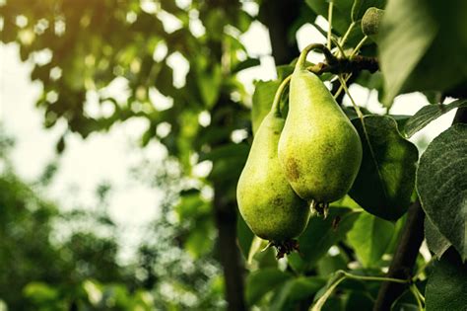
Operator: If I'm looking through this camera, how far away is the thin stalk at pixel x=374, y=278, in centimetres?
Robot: 73.2 cm
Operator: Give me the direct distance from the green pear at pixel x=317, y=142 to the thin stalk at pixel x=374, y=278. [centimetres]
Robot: 19.6 cm
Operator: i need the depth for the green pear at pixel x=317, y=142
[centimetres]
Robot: 57.6 cm
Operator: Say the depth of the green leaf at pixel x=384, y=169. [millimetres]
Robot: 650 mm
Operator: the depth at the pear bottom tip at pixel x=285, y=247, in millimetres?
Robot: 644 mm
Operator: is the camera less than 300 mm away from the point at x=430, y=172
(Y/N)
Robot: N
